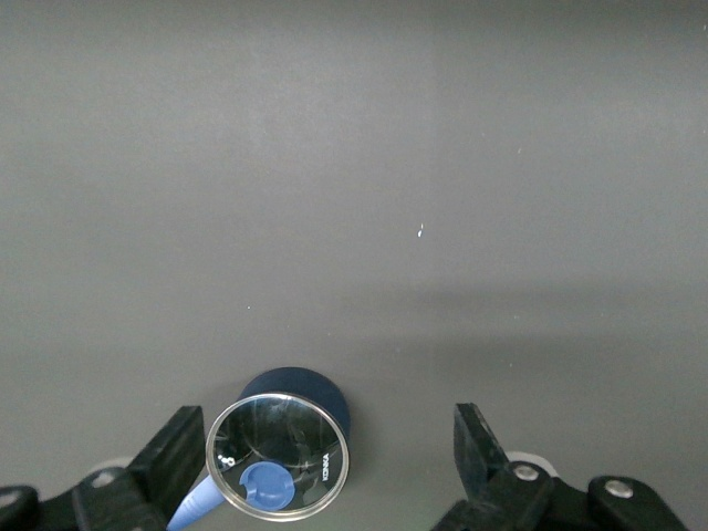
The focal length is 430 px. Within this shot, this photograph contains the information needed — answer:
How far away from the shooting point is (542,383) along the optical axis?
560 millimetres

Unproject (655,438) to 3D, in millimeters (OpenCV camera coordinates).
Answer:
(398, 226, 568)

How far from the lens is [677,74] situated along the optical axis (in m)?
0.48

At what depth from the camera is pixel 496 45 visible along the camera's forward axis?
0.48 meters

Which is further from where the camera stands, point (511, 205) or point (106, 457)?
point (106, 457)

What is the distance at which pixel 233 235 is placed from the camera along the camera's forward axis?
21.20 inches

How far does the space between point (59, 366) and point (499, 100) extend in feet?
2.20

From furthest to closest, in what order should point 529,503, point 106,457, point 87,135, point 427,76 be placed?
point 106,457 > point 87,135 > point 427,76 > point 529,503

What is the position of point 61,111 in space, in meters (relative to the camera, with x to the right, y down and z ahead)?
(-0.361, -0.194, 0.517)

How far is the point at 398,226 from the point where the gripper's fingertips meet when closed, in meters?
0.39

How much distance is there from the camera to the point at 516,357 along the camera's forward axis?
0.55m

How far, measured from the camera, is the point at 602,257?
0.52 metres

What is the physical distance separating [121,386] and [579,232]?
636 mm

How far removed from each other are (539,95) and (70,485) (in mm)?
827

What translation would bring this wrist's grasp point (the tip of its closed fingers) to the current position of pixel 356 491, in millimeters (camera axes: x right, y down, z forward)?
(9, 253, 442)

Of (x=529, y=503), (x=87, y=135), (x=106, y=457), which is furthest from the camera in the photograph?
(x=106, y=457)

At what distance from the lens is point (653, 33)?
469 millimetres

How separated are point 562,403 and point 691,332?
0.18 metres

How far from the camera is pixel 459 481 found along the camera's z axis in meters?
0.59

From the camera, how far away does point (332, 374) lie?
57.1cm

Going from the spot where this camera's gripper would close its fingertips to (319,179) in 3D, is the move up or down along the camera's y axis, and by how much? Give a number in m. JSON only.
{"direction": "up", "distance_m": 0.172}

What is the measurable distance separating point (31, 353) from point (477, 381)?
1.997ft

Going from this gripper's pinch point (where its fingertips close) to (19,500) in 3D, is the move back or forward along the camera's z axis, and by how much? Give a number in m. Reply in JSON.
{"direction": "back", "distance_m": 0.069}

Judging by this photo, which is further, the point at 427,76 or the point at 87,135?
the point at 87,135

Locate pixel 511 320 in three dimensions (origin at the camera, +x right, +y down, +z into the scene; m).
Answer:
(0.196, 0.064, 0.544)

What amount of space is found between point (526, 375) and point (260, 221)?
39.5 centimetres
